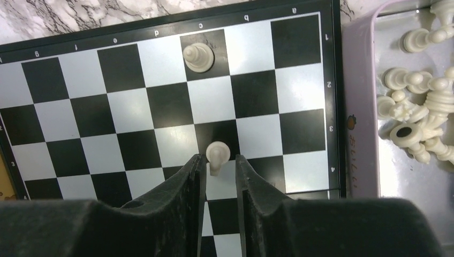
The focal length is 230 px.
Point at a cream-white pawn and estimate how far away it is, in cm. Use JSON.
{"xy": [197, 52], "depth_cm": 15.1}
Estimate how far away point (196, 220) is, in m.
0.10
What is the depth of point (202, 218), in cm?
12.6
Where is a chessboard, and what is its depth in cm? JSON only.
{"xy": [111, 112], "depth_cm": 17.9}
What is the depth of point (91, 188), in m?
0.20
